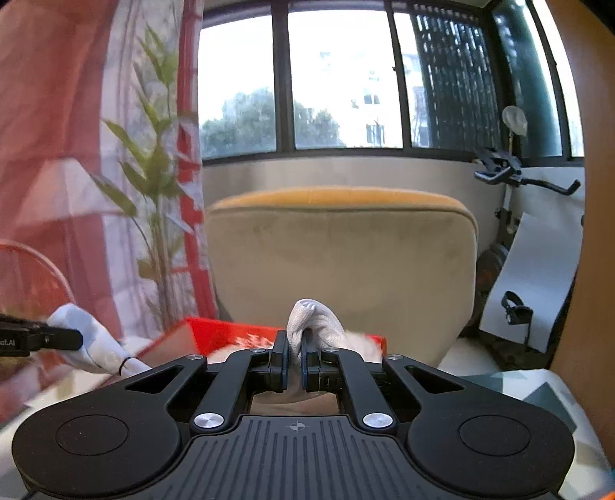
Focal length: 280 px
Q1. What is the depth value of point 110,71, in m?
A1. Estimated at 0.464 m.

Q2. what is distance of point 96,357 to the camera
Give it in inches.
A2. Close to 7.7 in.

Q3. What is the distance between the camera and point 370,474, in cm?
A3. I'd say 4.0 cm.

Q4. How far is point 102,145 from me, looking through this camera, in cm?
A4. Roughly 50.5 cm.

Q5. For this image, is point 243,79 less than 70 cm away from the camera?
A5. nope

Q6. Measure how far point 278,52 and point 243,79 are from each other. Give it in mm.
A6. Estimated: 311 mm.

